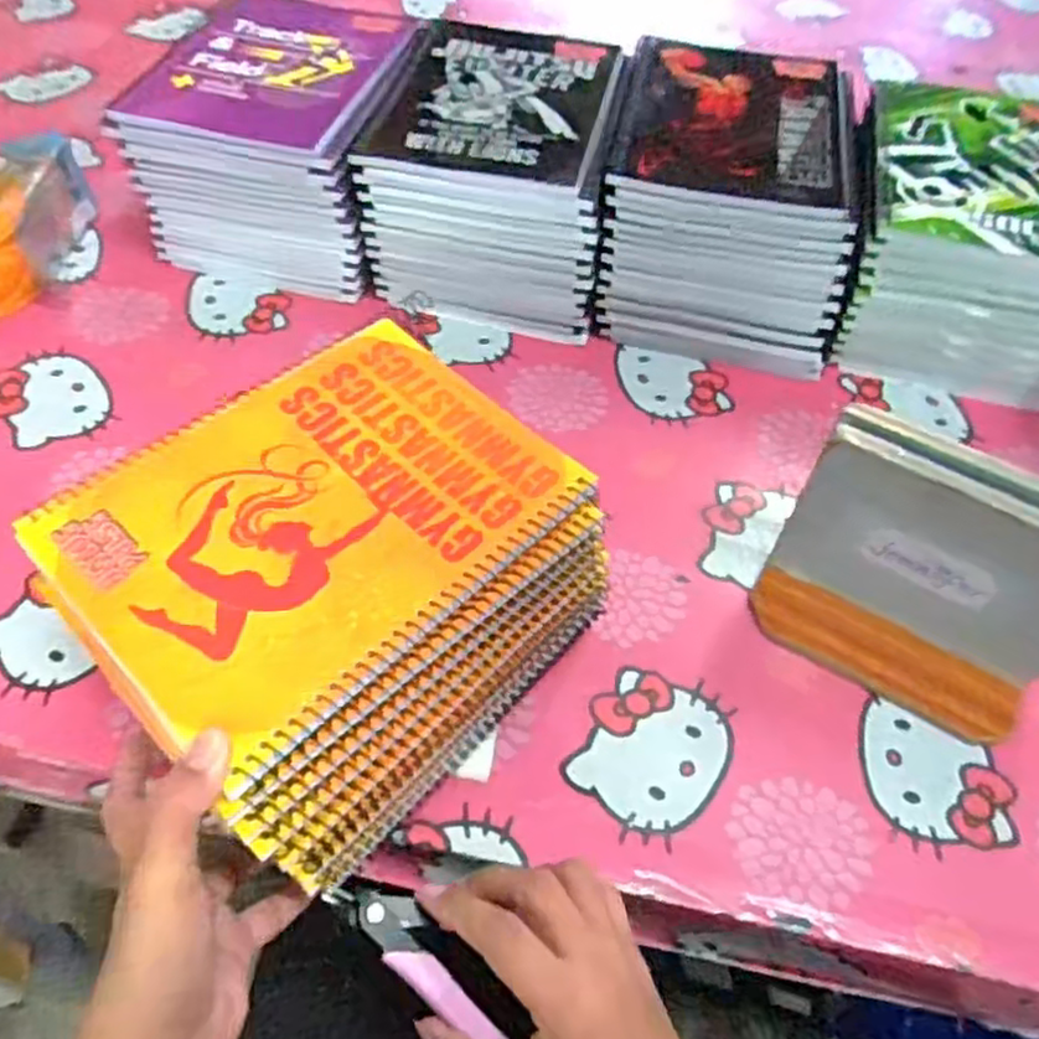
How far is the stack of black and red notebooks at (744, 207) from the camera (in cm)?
60.8
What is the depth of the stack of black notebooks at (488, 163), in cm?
62.4
